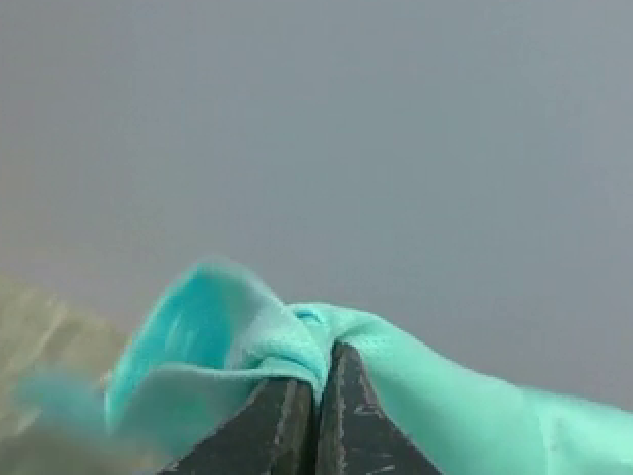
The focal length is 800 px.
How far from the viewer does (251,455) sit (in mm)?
90

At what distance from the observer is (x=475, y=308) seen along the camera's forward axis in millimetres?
673

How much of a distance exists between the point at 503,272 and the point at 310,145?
19.6 cm

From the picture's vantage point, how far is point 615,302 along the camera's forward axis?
2.145ft

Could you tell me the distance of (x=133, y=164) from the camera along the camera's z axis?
0.580 meters

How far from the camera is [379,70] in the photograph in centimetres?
50.9

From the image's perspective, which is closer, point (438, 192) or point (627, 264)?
point (438, 192)

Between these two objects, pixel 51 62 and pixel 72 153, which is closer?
pixel 51 62

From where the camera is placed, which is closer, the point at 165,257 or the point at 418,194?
the point at 418,194

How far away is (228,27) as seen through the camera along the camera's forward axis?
0.495m

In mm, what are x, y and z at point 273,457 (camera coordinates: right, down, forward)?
(-5, 25, 89)

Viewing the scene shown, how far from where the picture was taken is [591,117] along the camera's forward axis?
522 millimetres

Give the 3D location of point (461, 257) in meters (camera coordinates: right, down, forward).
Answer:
(0.115, 0.016, 0.628)

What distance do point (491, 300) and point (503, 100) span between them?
0.670 feet

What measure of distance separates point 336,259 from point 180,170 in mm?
144

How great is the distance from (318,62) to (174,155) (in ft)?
0.434

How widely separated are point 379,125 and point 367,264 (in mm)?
140

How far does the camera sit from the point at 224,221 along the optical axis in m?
0.617

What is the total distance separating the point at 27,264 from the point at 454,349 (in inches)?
14.79

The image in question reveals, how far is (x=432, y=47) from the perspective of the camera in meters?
0.493

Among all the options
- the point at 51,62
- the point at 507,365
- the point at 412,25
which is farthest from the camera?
the point at 507,365

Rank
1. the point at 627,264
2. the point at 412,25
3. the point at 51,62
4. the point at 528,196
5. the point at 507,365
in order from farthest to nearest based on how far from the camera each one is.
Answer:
the point at 507,365, the point at 627,264, the point at 528,196, the point at 51,62, the point at 412,25

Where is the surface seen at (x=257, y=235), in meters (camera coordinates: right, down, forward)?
(-0.045, -0.001, 0.626)
